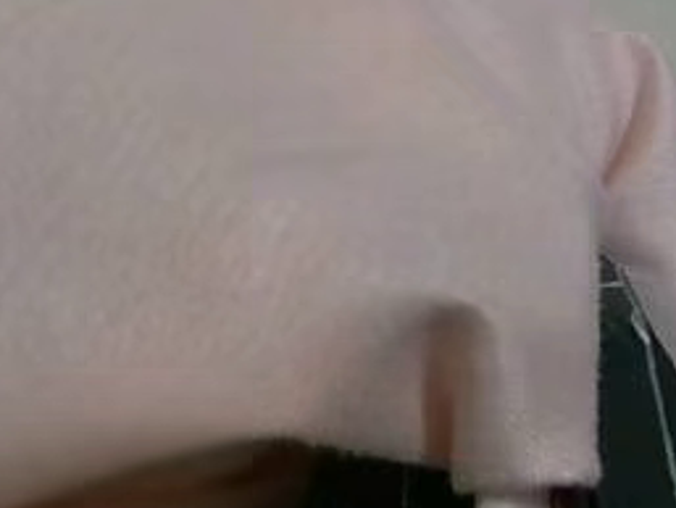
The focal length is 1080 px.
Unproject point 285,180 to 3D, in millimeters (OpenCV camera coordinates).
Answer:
(-3, -5, 71)

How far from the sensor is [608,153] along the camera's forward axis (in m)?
0.104

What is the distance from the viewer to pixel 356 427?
0.232 ft

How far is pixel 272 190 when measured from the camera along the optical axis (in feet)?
0.232

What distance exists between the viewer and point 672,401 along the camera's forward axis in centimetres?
8.1

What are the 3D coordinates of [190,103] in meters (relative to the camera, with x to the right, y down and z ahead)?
(-0.010, -0.011, 0.077)

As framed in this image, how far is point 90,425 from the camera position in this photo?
0.072 m

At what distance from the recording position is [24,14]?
88 millimetres

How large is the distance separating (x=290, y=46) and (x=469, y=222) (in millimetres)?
22

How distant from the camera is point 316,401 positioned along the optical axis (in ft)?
0.228

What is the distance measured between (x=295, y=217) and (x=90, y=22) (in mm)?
29

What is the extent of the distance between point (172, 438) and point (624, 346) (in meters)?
0.036

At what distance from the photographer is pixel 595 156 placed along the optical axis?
0.099m

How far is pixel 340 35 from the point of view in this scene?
0.281ft

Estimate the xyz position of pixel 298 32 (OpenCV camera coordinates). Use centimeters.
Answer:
(-0.3, -1.8, 8.5)

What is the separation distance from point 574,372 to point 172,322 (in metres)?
0.027
